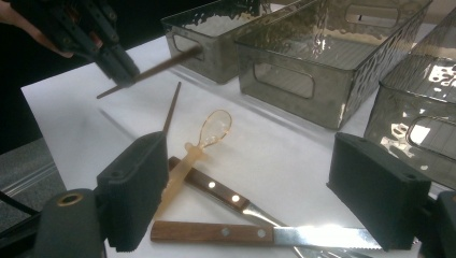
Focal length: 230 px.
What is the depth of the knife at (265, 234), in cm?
16.6
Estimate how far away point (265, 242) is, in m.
0.17
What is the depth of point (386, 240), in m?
0.07
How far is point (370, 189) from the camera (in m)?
0.07
